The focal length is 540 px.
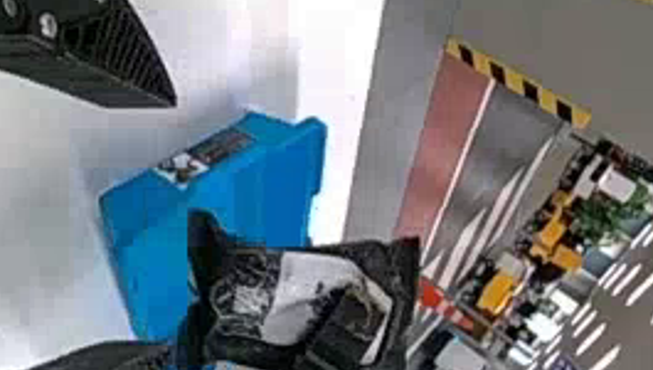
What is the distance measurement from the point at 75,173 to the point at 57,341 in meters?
0.189

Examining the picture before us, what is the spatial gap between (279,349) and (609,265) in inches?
398.21

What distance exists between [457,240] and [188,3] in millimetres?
5413

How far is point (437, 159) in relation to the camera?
3668 mm

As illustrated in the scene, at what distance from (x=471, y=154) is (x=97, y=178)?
397.7 cm

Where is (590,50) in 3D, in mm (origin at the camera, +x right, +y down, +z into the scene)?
(1138, -578, 2276)

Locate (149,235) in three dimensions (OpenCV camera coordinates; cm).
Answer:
(-13.6, 4.0, 41.6)

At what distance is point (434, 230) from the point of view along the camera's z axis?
4707mm

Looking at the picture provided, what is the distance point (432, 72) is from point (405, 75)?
0.884 feet

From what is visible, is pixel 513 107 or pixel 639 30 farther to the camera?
pixel 513 107

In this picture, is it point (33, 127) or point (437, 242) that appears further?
point (437, 242)

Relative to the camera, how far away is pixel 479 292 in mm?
8108

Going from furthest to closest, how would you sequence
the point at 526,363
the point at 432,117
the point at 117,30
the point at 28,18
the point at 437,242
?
the point at 526,363, the point at 437,242, the point at 432,117, the point at 117,30, the point at 28,18

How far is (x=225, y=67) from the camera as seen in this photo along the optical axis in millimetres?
500

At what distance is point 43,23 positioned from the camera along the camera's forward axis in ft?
0.408

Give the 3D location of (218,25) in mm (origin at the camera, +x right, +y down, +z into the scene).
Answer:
(-90, -133, 466)

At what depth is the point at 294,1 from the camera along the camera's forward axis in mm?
520

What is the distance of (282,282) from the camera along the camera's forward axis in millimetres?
273

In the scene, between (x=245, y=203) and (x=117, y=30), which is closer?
(x=117, y=30)

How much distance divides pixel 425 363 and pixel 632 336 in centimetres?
292.4

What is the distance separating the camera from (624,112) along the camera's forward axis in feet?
7.497

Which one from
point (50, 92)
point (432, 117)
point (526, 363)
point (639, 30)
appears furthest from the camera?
point (526, 363)

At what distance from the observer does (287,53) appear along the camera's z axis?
555 millimetres
